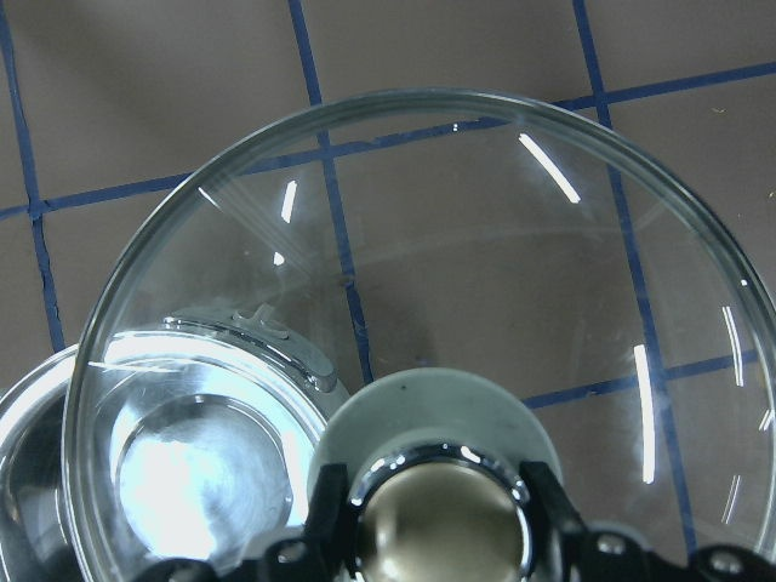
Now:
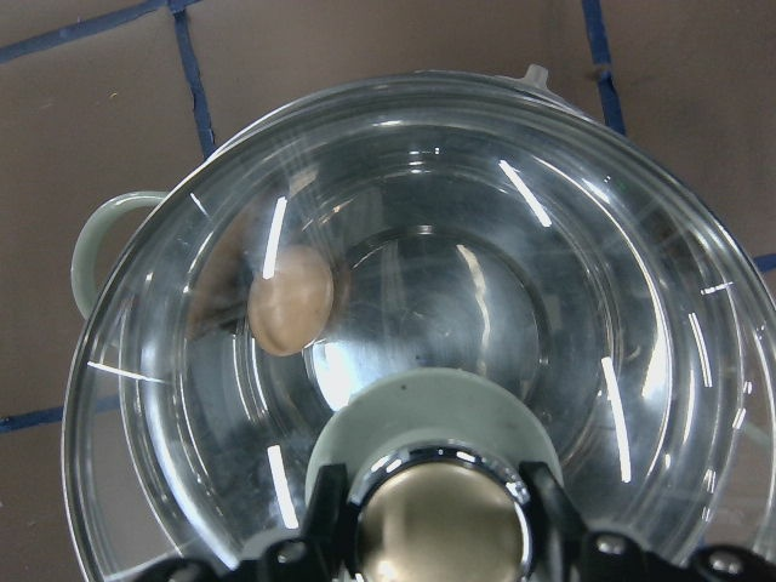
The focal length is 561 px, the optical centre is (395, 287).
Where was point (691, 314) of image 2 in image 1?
hidden
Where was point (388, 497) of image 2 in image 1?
moved
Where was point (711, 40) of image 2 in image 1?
[421, 263]
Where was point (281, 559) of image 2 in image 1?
on the gripper
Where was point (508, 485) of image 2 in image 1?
moved
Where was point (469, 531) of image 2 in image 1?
moved
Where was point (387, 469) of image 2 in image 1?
moved
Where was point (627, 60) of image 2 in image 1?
[365, 273]
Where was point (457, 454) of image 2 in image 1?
moved
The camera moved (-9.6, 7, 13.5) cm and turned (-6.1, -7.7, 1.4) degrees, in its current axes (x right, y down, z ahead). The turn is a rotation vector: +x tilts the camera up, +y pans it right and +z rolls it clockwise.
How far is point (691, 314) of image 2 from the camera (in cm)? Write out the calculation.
Same point in image 1: hidden, so can't triangulate
Estimated depth ≈ 20.7 cm
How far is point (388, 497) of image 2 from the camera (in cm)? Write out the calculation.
Same point in image 1: it moved, so can't triangulate
Estimated depth ≈ 13.4 cm
